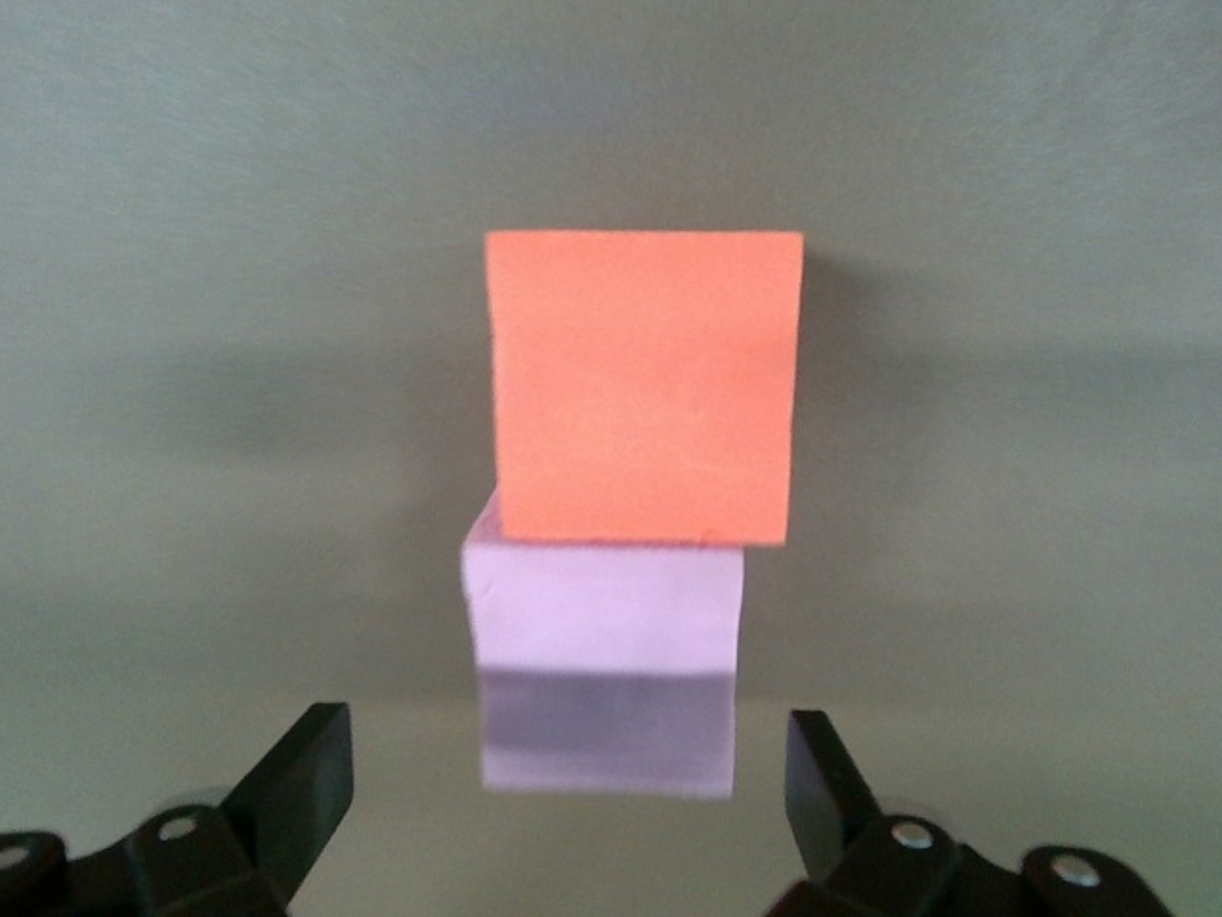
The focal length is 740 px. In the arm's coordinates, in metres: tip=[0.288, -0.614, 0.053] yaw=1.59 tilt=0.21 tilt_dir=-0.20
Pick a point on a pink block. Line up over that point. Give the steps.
Pink block: pixel (602, 658)
Going straight down, the gripper lands at: (571, 739)
Error right in the picture: about 0.007 m
Error up in the picture: about 0.021 m
Picture right, in the arm's axes = (cos(yaw), sin(yaw)) = (cos(1.59), sin(1.59)) = (-0.019, 1.000)
Picture up, in the arm's axes = (-sin(yaw), cos(yaw)) = (-1.000, -0.019)
Move = error right * picture right + error up * picture up = 0.007 * (-0.019, 1.000) + 0.021 * (-1.000, -0.019) = (-0.021, 0.007) m
New position = tip + move = (0.288, -0.614) + (-0.021, 0.007) = (0.267, -0.607) m
Distance to move = sqrt((-0.021)^2 + 0.007^2) = 0.022 m
Already lined up (within 0.02 m)? 0.022 >= 0.02, so no
